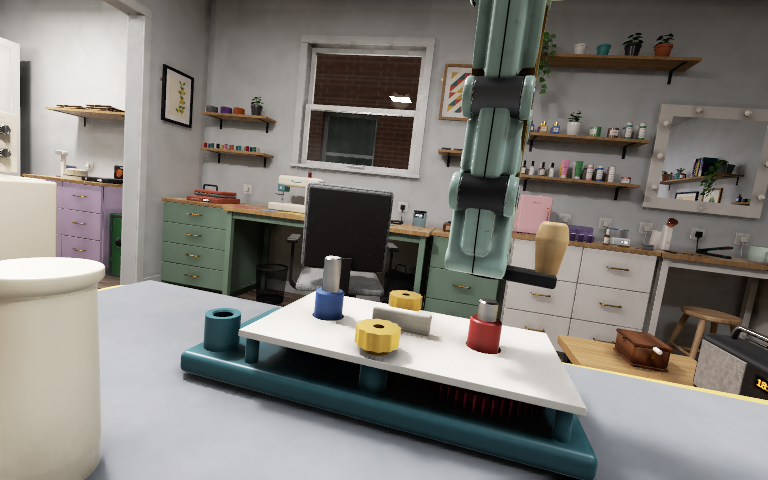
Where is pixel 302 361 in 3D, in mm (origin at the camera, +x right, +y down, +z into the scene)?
(-52, 78, 231)

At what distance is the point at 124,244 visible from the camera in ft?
9.10

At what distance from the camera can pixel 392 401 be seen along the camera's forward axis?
19.7cm

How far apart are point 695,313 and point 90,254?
4.55m

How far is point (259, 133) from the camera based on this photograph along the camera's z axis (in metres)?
3.19

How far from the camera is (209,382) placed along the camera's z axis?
0.735 ft

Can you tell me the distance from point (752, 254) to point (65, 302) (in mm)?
3294

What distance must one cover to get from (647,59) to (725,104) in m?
0.66

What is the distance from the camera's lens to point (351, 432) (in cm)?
19.2

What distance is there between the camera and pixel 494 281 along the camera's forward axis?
237.7 centimetres

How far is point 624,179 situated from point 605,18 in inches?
45.69

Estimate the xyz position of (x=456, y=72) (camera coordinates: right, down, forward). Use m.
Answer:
(0.561, -1.296, 2.789)

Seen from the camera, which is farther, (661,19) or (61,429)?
(661,19)

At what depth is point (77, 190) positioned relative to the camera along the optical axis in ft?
10.06

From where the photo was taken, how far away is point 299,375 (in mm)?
213

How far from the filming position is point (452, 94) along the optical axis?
2.81m

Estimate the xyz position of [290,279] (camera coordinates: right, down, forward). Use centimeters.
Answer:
(-52.7, 22.3, 203.1)

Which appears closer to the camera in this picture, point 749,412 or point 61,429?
point 61,429

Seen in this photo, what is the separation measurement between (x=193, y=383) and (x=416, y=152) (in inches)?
111.16

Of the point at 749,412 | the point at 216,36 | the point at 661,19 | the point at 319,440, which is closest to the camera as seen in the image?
the point at 319,440

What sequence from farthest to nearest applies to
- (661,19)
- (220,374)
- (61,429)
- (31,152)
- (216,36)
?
(31,152) > (216,36) > (661,19) > (220,374) > (61,429)

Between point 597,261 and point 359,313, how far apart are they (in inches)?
93.83

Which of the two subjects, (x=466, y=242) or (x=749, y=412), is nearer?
(x=466, y=242)
